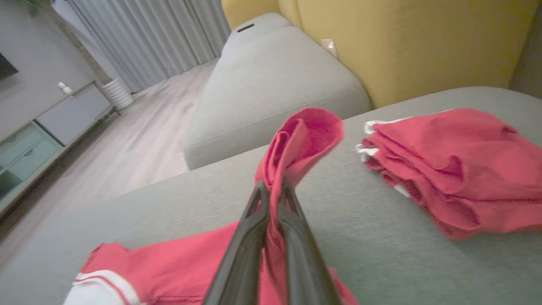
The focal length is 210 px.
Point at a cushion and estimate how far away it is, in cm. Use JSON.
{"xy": [277, 77], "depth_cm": 65.6}
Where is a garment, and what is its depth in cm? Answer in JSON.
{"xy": [450, 156], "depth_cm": 16.7}
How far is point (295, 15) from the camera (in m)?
1.341
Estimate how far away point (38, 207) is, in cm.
152.4
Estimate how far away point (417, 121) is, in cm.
24.1
